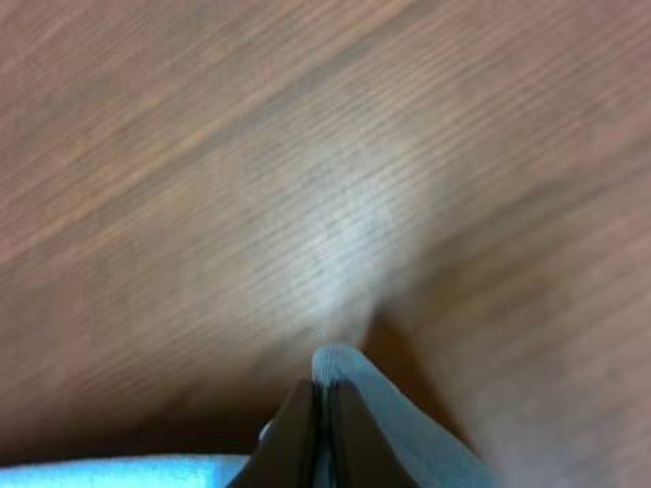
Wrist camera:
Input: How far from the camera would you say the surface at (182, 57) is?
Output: Somewhere near 18.6cm.
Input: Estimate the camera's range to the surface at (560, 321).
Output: Its depth is about 16.0cm.
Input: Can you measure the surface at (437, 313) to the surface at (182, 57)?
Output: Close to 14.9cm.
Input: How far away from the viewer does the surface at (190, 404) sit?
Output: I'd say 18.6cm.
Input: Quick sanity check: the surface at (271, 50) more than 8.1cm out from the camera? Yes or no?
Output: yes
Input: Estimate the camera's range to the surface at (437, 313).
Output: Its depth is about 16.8cm.
